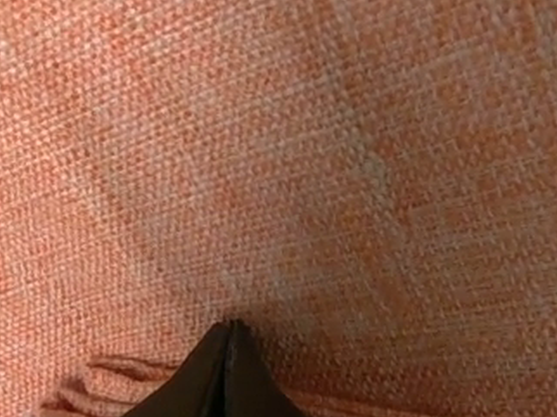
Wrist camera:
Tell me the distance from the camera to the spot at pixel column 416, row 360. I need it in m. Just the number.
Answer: 0.127
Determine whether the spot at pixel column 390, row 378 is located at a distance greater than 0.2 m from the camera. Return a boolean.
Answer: false
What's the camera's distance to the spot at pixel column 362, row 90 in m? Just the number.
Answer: 0.110
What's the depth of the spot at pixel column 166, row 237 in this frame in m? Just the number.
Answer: 0.135
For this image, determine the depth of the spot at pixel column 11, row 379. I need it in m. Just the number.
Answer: 0.163
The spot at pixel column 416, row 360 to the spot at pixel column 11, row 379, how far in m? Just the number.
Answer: 0.100
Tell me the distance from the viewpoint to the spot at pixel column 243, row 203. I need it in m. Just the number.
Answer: 0.126
